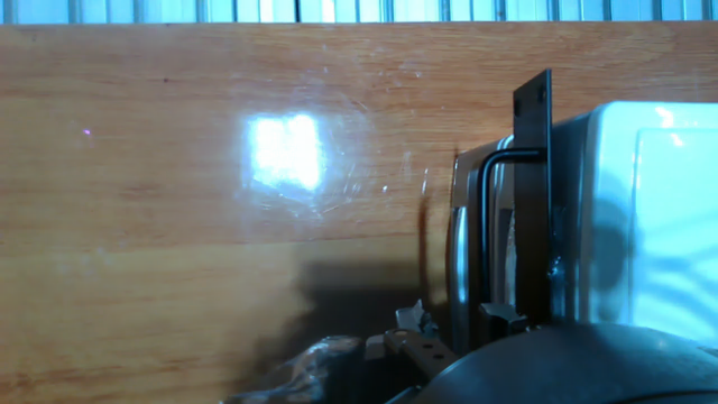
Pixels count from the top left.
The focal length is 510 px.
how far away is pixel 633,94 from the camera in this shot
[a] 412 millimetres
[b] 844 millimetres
a
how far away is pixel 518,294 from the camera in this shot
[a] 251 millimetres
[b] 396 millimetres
a
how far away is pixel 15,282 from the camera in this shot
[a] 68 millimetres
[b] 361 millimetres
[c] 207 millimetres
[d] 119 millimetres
b
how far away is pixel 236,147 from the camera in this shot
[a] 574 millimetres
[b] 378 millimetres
b
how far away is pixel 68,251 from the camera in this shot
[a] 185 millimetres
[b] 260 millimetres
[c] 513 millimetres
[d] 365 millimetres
d
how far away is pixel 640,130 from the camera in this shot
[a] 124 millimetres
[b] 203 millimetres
b
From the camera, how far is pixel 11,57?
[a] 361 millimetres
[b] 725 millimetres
a
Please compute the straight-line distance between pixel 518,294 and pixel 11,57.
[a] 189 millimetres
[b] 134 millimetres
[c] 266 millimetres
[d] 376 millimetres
d
